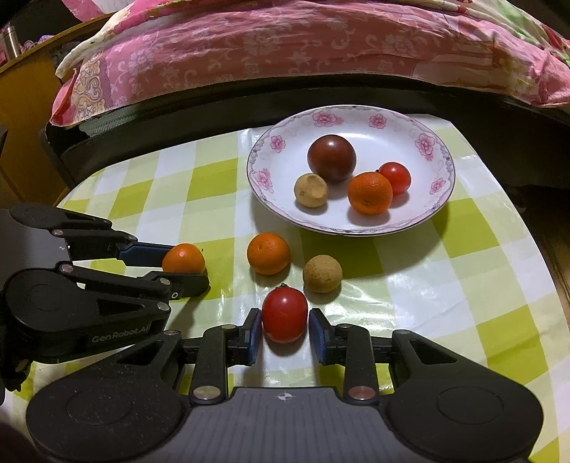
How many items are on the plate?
Four items
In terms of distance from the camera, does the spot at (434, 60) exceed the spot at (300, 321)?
Yes
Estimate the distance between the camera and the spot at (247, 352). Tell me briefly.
It's 0.095 meters away.
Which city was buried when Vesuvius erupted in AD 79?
The Roman city of Pompeii was buried, along with nearby Herculaneum.
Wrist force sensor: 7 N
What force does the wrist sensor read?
7 N
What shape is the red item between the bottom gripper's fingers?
It is round, like a small ball.
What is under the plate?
A green and white patterned cloth
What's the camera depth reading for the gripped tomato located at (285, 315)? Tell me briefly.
It's roughly 0.135 meters from the lens.
